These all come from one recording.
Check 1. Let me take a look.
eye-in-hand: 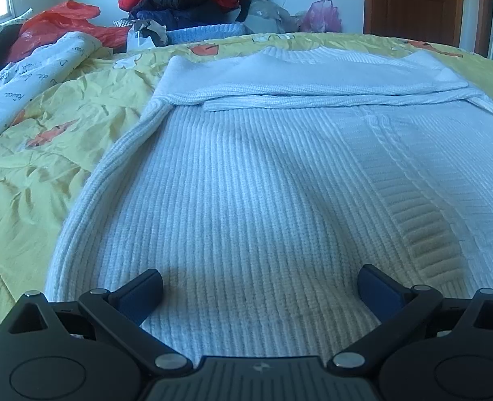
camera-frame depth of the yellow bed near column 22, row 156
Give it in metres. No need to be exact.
about 0.27 m
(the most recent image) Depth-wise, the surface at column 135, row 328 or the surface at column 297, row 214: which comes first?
the surface at column 135, row 328
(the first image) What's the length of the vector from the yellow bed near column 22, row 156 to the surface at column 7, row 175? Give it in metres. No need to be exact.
about 0.03 m
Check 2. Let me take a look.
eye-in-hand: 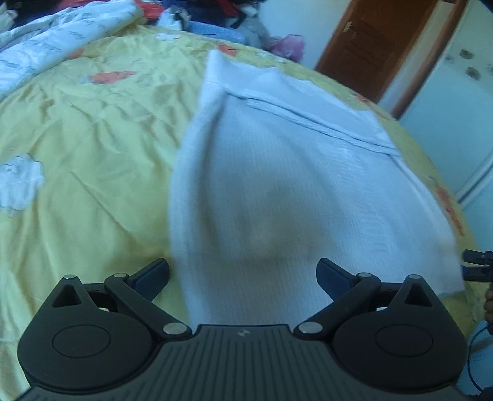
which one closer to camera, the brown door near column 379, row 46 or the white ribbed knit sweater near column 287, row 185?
the white ribbed knit sweater
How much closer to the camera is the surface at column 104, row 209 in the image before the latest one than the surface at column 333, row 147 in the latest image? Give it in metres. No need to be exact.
0.15 m
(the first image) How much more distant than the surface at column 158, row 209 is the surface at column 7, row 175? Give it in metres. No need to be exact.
about 0.06 m
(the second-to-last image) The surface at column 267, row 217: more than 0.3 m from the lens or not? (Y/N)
N
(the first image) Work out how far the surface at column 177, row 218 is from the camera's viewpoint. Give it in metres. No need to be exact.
about 0.18 m
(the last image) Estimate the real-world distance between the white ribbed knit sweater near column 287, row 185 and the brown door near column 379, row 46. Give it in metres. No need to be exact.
about 2.61 m
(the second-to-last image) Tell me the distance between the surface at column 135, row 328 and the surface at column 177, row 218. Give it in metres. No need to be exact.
about 0.11 m
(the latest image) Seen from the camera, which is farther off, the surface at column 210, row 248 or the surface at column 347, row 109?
the surface at column 347, row 109
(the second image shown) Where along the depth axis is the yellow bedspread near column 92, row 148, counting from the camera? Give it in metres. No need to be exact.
about 0.17 m
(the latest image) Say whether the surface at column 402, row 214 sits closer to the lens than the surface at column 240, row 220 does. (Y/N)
N
